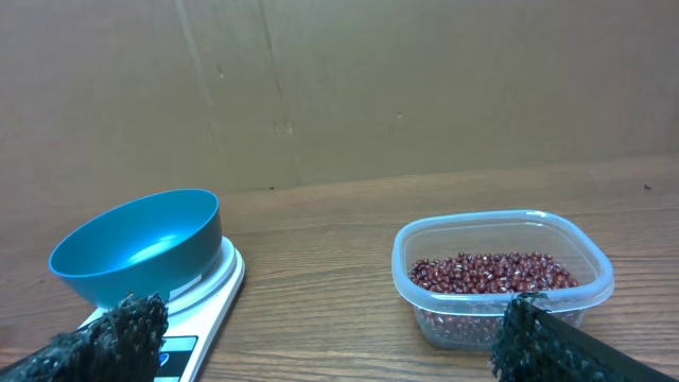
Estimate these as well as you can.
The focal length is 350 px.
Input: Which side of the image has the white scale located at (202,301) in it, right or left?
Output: left
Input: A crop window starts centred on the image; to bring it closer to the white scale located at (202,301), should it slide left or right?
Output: left
